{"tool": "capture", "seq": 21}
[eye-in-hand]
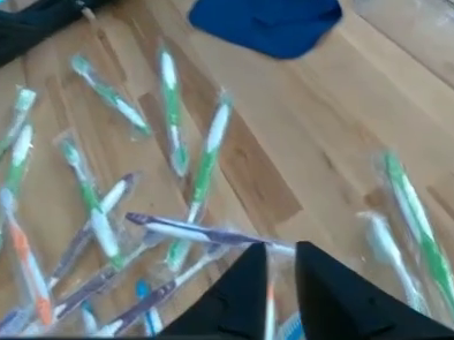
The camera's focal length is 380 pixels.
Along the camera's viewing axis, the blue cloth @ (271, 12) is 17 inches out.
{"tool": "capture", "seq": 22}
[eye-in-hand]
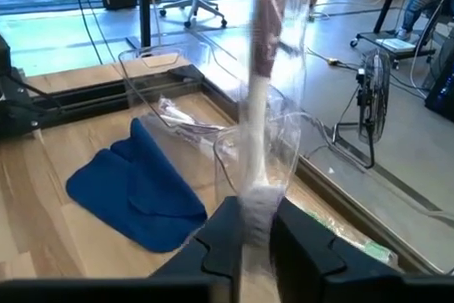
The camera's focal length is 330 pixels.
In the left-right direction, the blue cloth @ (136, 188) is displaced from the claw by 5 inches left.
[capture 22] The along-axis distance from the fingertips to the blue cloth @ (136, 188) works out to 12 inches.
